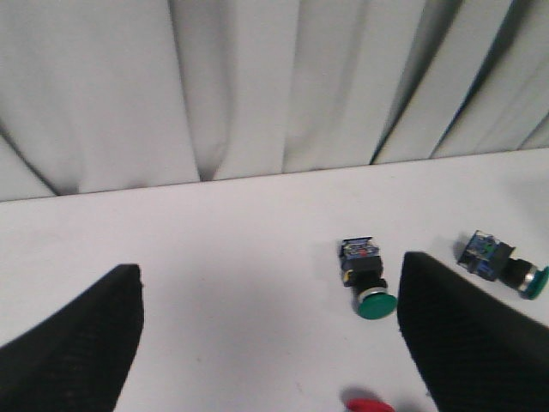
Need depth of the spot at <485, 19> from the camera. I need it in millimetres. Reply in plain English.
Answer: The distance from the camera to the spot at <485, 19> is 374 millimeters.
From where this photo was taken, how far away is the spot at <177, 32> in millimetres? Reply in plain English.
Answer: The camera sees the spot at <177, 32> at a depth of 356 millimeters.
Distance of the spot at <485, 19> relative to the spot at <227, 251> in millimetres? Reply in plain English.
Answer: The 3D distance between the spot at <227, 251> and the spot at <485, 19> comes to 330 millimeters.
